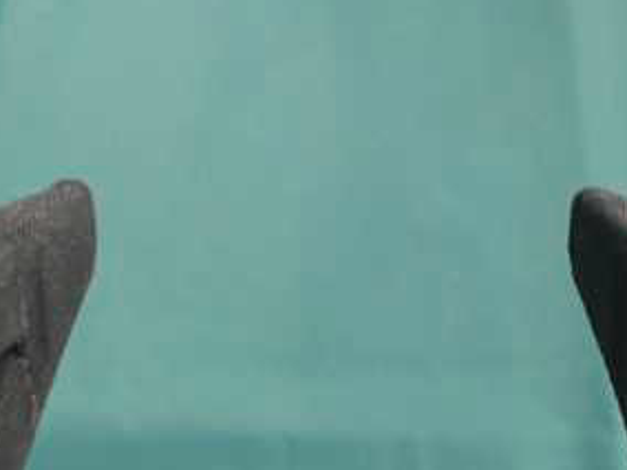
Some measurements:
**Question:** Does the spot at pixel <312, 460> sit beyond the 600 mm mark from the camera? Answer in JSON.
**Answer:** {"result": false}

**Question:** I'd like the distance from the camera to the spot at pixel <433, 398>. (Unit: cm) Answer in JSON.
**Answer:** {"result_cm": 46.9}

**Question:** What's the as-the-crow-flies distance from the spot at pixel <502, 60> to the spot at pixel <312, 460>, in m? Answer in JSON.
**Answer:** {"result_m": 0.188}

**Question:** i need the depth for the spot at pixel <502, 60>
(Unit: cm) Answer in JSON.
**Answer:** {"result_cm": 55.5}

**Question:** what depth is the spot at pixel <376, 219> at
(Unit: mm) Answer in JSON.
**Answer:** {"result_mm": 510}

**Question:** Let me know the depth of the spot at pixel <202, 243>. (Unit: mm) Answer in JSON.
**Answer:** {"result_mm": 503}

